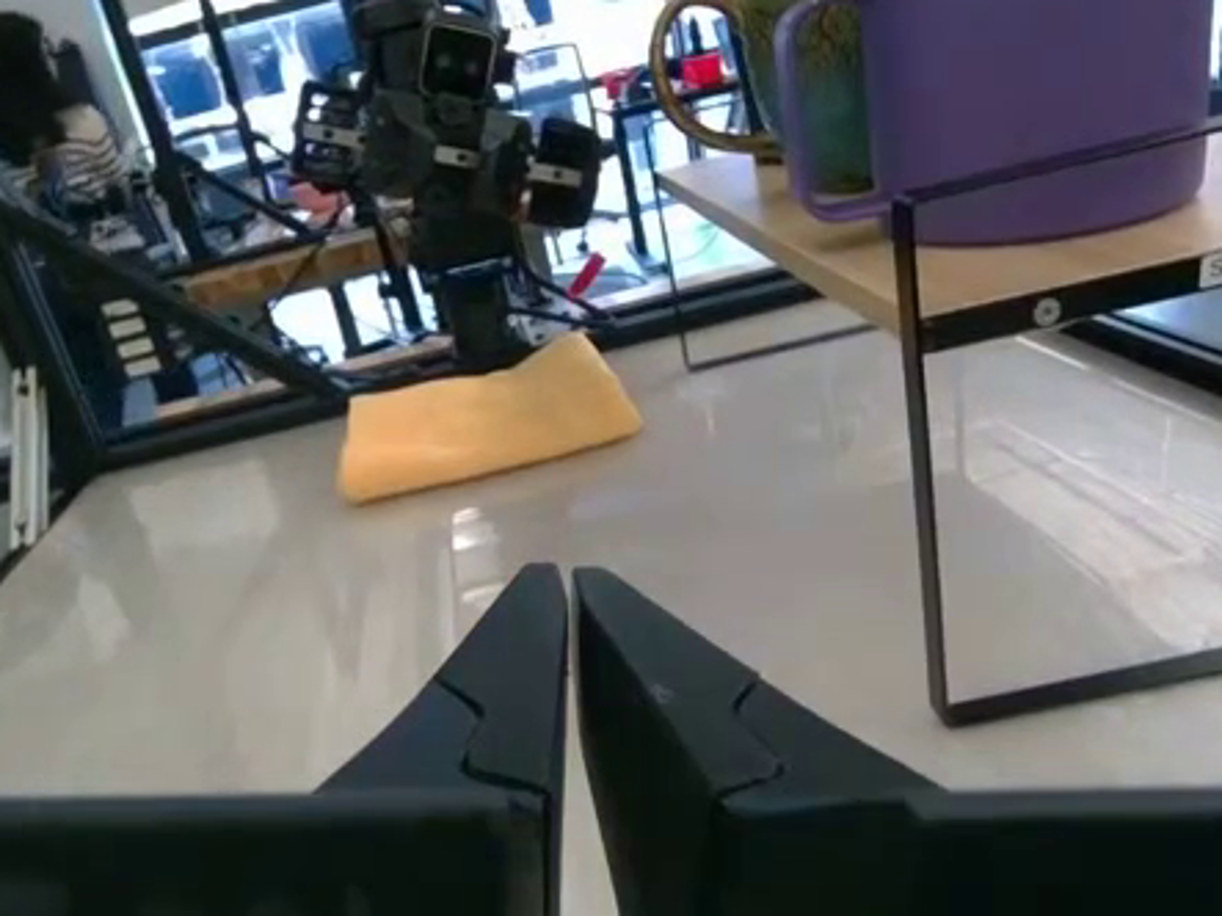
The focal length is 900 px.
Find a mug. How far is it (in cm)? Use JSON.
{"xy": [1038, 53], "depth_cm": 27.0}
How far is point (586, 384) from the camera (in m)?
0.60
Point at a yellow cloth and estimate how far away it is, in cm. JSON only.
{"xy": [448, 429], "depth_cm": 61.2}
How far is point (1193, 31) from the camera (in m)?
0.27
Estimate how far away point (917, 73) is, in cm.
29.6
